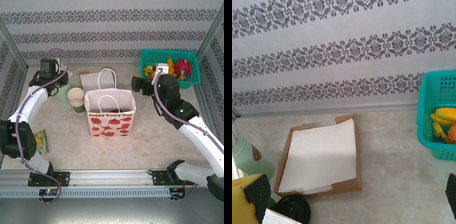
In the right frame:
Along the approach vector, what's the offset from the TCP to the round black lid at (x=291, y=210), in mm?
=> ~215 millimetres
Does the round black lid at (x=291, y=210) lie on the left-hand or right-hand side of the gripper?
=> Left
